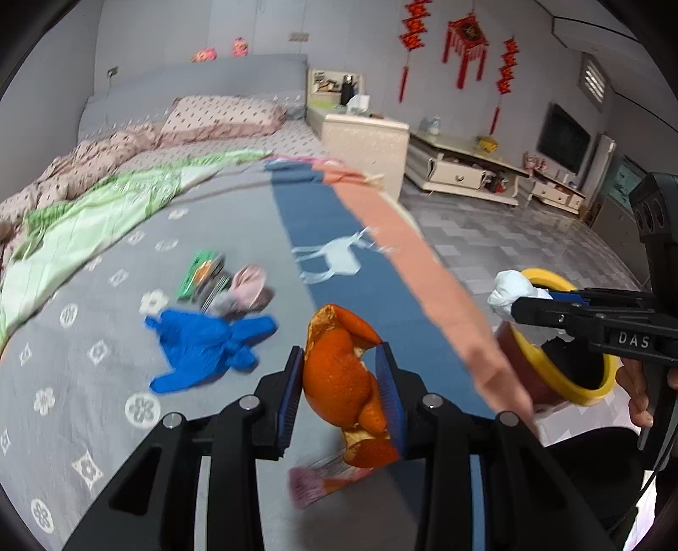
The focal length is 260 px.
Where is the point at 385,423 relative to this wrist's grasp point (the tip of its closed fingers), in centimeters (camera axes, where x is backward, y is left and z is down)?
(3.9, -1.8, 1.8)

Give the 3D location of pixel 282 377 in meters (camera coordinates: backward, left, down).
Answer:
(-0.088, 0.020, 0.031)

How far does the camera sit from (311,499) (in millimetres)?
158

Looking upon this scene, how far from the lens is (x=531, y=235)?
1.844 meters

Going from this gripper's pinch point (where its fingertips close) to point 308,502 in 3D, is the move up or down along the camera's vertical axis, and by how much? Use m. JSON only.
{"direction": "down", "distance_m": 0.137}

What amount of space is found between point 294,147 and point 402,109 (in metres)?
1.663

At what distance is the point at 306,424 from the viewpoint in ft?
0.693

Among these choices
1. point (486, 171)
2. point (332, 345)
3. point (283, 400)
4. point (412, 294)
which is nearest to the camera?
point (283, 400)

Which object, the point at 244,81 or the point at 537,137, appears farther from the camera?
the point at 537,137

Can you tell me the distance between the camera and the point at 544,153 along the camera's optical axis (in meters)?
2.486

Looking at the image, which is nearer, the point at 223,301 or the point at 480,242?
the point at 223,301

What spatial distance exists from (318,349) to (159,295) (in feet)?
1.060

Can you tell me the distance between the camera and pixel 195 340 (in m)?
0.241

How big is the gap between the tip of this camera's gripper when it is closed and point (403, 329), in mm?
182

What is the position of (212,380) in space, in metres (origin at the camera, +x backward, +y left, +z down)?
(-0.234, 0.130, 0.094)

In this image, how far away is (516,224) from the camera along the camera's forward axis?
1949mm

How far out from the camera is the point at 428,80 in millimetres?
1790

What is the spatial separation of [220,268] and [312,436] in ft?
0.769

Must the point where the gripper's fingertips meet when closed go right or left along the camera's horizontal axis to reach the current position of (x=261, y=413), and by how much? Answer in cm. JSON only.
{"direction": "left", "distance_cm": 2.3}

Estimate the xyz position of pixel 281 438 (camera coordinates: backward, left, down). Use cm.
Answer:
(-6.4, 1.6, 4.3)

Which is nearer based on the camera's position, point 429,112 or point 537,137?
point 429,112

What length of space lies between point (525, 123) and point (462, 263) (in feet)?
8.907

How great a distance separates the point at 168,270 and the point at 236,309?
16.0 centimetres

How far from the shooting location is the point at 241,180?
0.597 meters

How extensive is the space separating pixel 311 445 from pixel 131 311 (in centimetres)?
30.3

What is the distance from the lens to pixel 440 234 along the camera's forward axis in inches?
60.28

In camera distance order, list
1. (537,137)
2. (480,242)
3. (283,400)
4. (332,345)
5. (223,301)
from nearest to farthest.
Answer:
(283,400)
(332,345)
(223,301)
(480,242)
(537,137)
